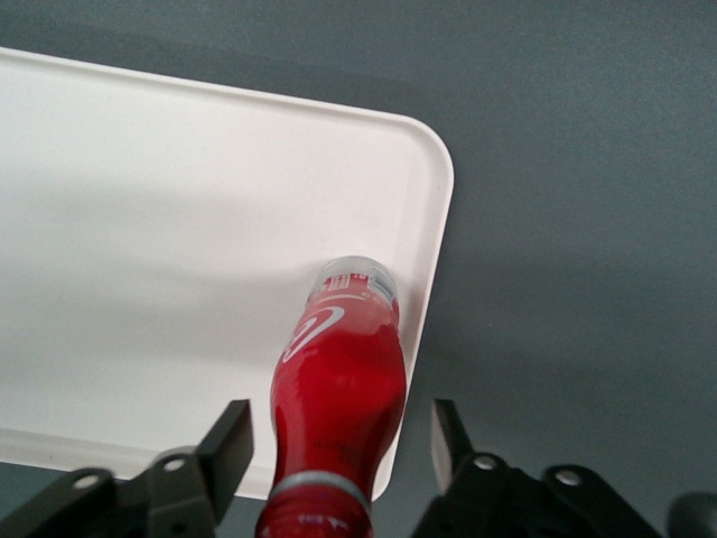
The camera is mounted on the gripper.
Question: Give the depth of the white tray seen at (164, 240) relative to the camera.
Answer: 26.1 centimeters

